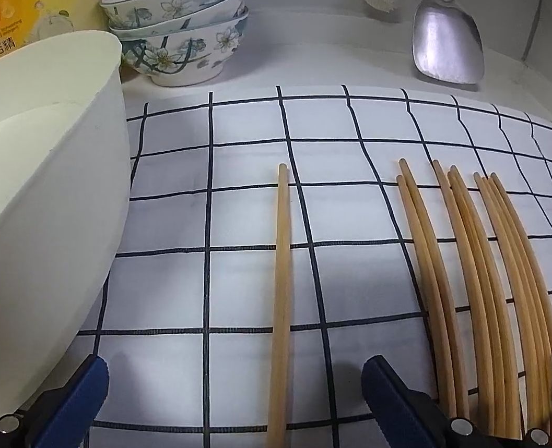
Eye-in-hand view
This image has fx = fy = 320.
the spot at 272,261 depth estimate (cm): 14.1
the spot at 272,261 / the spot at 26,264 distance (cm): 9.9
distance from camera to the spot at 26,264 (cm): 6.5
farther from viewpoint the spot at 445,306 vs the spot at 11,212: spot at 445,306
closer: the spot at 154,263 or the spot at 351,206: spot at 154,263
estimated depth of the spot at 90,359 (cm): 8.7
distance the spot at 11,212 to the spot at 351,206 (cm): 14.6
